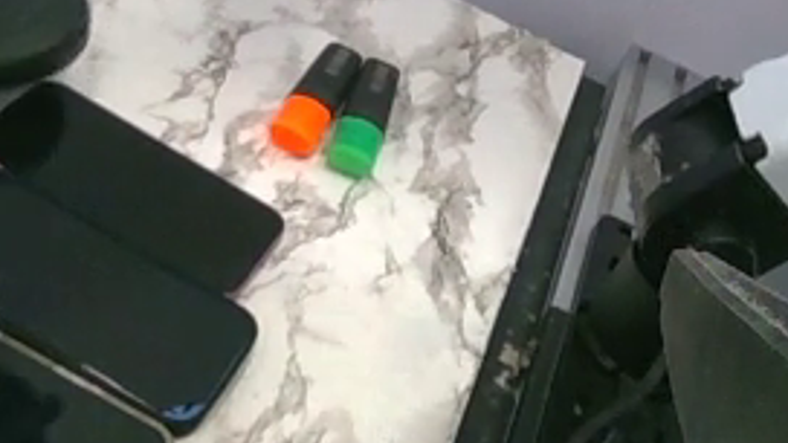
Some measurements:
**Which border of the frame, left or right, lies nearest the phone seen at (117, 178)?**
left

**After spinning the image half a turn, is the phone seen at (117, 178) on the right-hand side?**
yes

